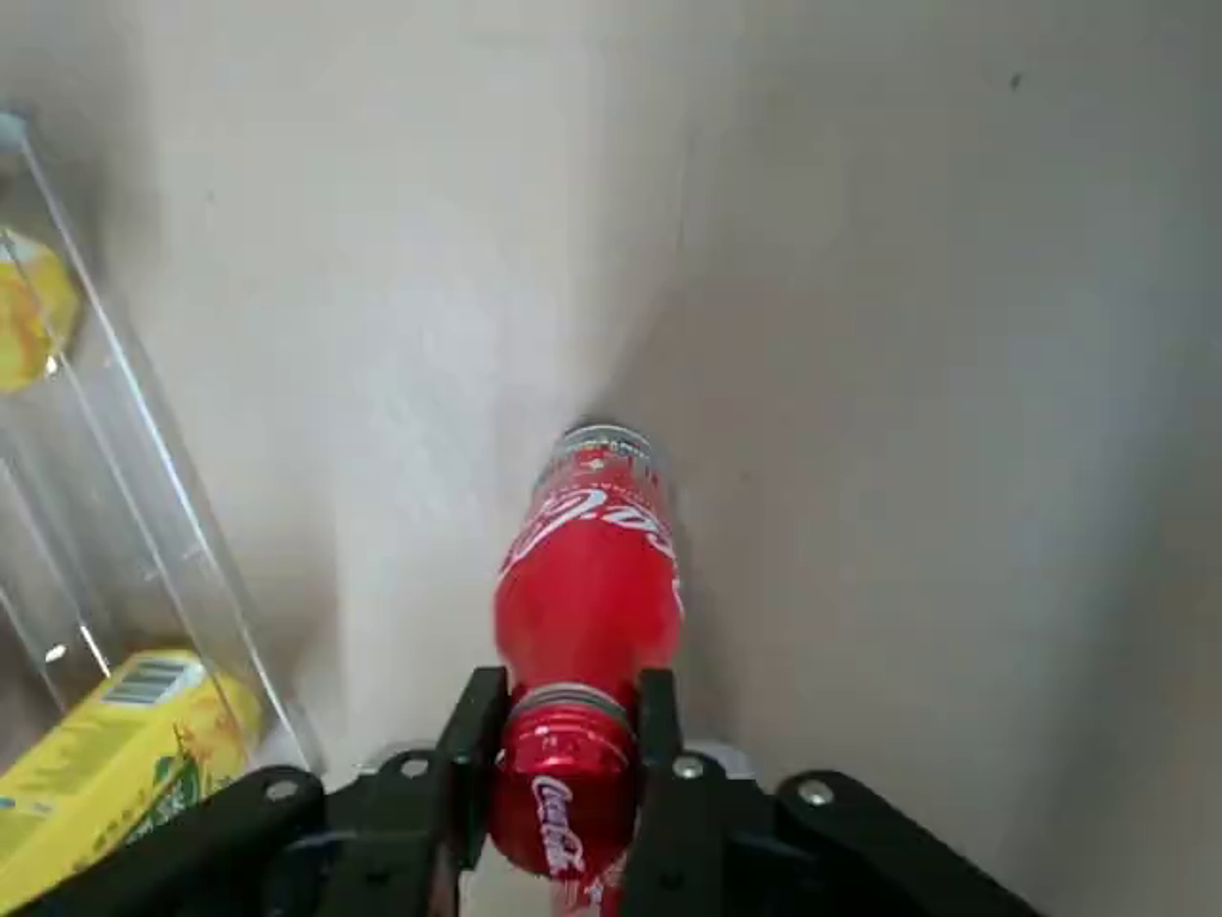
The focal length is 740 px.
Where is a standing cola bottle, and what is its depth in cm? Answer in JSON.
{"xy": [583, 575], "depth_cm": 18.2}
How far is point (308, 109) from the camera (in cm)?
27.2
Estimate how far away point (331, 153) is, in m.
0.276
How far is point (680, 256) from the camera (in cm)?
28.0
